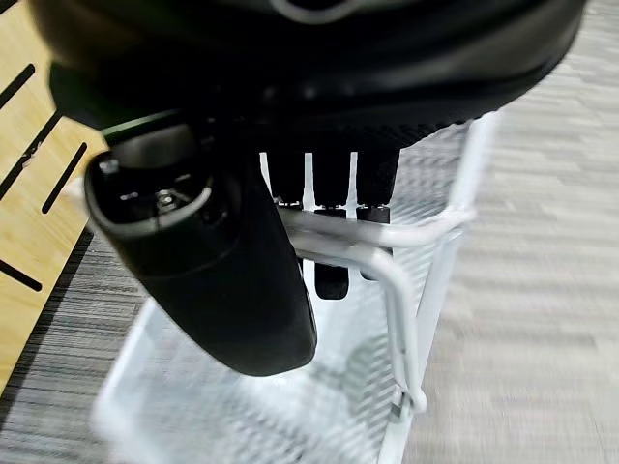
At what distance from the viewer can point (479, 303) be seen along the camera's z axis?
701 millimetres

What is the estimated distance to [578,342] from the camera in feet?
2.124

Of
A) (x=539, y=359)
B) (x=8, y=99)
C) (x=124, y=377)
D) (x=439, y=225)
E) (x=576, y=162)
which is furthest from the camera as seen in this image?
(x=576, y=162)

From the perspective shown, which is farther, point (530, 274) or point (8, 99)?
point (530, 274)

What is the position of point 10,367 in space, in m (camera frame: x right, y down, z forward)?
(-0.517, 0.219, 0.493)

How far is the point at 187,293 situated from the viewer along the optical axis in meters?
0.062

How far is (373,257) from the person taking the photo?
9.6cm

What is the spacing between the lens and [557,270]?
0.750m

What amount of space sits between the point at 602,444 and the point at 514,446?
7.00 inches

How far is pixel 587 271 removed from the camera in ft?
2.454

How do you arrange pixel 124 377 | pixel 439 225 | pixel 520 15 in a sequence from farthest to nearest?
pixel 124 377 > pixel 439 225 > pixel 520 15

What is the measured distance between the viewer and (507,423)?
1.844 feet

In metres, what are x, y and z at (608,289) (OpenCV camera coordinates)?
(0.749, 0.121, 0.719)

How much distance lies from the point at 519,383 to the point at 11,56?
1.122 metres

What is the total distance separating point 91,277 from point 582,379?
113.8 cm

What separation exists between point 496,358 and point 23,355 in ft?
3.318

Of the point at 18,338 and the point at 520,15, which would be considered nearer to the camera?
the point at 520,15

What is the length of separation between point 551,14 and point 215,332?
3.49 inches

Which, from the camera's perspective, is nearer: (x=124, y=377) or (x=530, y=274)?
(x=124, y=377)

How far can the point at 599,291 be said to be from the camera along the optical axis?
0.716 m

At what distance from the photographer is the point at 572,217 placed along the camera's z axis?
846 millimetres

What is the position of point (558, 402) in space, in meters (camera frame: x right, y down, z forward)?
(0.503, 0.326, 0.581)

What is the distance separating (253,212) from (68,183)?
2.461 ft
